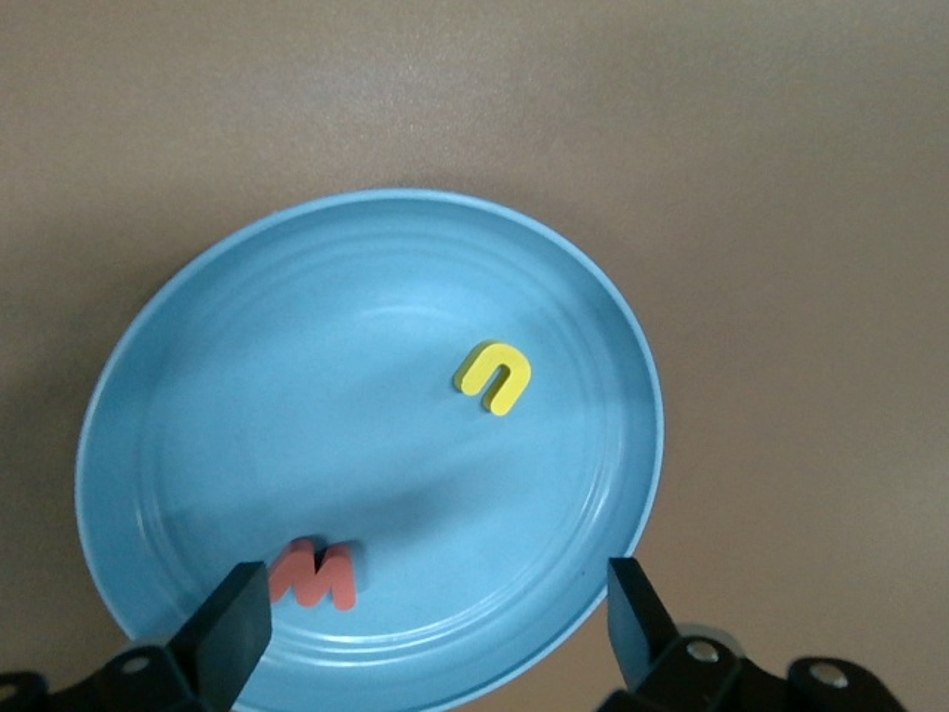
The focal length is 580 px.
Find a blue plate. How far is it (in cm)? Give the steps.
Pixel: (223, 386)
Endpoints: (77, 450), (662, 450)
Apparent size = 662 - 77 = 585 px
Actual size ~ 19.3 cm
Depth = focal length * actual size / apparent size = 580 * 19.3 / 585 = 19.1 cm
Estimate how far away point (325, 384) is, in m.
0.20
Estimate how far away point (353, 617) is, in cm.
22.1
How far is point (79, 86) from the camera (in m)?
0.16
